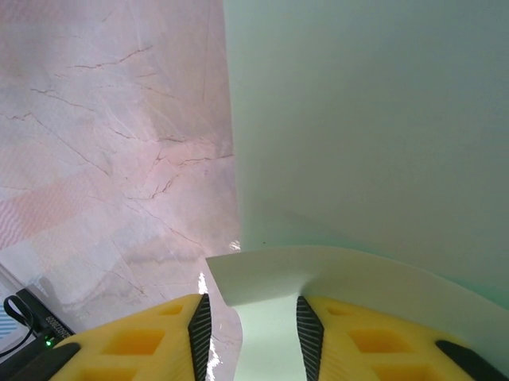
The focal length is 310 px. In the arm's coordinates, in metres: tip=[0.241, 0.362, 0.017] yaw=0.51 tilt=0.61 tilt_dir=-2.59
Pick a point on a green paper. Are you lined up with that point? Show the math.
Green paper: at (366, 119)
Spot straight below the gripper: (261, 302)
Offset right in the image ≈ 0.022 m
Offset up in the image ≈ 0.059 m
Image right, in the arm's axes = (cos(yaw), sin(yaw)) = (cos(0.51), sin(0.51)) = (0.873, 0.488)
Image up, in the arm's axes = (-sin(yaw), cos(yaw)) = (-0.488, 0.873)
Move = offset right * image right + offset up * image up = 0.022 * (0.873, 0.488) + 0.059 * (-0.488, 0.873) = (-0.010, 0.062) m
New position = tip + move = (0.241, 0.362) + (-0.010, 0.062) = (0.231, 0.424) m
Distance to move = sqrt((-0.010)^2 + 0.062^2) = 0.063 m
Lined up (within 0.02 m)? 0.063 >= 0.02, so no
